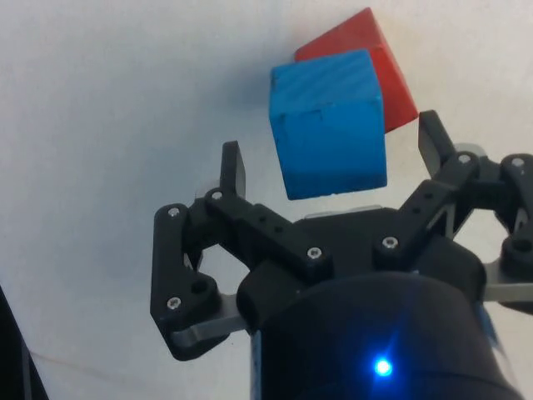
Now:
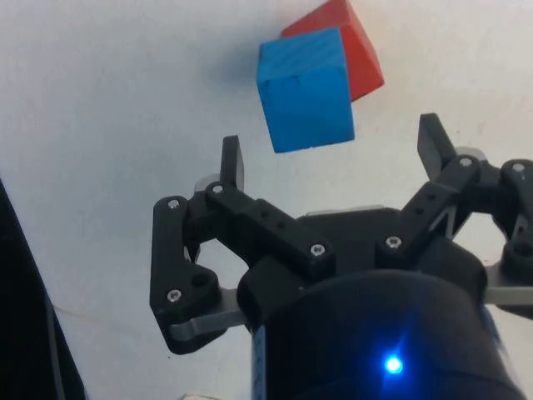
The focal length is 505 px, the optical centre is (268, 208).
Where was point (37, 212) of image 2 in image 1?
[11, 251]
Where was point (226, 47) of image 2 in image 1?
[229, 70]
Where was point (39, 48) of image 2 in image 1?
[10, 69]
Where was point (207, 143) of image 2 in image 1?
[206, 177]
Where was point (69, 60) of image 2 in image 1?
[46, 82]
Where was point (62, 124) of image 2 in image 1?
[37, 155]
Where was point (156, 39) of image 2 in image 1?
[147, 59]
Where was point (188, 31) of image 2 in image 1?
[186, 50]
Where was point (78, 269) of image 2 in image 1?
[58, 313]
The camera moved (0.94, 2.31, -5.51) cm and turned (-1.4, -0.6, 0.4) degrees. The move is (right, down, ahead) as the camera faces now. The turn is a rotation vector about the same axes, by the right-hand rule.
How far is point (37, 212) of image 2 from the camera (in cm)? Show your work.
Match in image 1: (11, 251)
Lens distortion: small
Without the rotation = (11, 251) rotated by (1.4, 0.6, -0.4) degrees = (18, 240)
Disparity in y = 240 − 212 = 28 px
Pixels from centre = 240 − 208 = 32 px
Depth = (focal length × move down − pixels from centre × move ahead) / disparity = (505 × 2.31 − 32 × (-5.51)) / 28 = (1166.55 − (-176.32)) / 28 = 1342.87 / 28 = 48.0 cm
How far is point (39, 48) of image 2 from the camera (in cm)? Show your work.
Match in image 1: (10, 69)
Lens distortion: small
Without the rotation = (10, 69) rotated by (1.4, 0.6, -0.4) degrees = (14, 58)
Disparity in x = 14 − 39 = -25 px
Pixels from centre = 14 − 268 = -254 px
Depth = (focal length × move right − pixels from centre × move ahead) / disparity = (505 × 0.94 − (-254) × (-5.51)) / (-25) = (474.7 − 1399.54) / (-25) = -924.84 / (-25) = 37.0 cm
